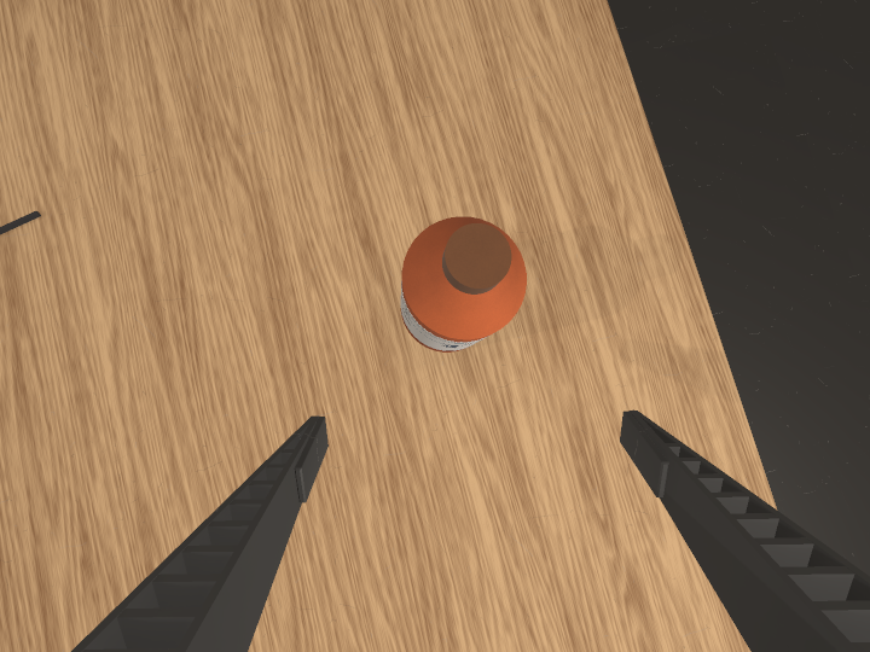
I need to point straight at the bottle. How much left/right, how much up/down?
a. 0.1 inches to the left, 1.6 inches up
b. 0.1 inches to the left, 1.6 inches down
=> a. 0.1 inches to the left, 1.6 inches up
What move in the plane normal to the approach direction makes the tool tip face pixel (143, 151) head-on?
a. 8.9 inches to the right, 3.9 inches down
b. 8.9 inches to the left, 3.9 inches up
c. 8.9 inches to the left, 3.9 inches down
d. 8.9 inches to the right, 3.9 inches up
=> b. 8.9 inches to the left, 3.9 inches up
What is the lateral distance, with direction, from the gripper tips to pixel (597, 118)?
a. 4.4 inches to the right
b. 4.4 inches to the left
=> a. 4.4 inches to the right
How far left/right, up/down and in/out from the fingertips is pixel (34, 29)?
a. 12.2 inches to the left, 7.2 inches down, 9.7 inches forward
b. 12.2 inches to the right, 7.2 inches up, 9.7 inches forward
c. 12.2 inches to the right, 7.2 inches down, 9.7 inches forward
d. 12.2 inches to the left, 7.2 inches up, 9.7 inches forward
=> d. 12.2 inches to the left, 7.2 inches up, 9.7 inches forward
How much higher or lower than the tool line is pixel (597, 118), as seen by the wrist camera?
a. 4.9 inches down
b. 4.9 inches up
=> b. 4.9 inches up
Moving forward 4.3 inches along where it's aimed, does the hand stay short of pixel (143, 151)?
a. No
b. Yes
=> b. Yes
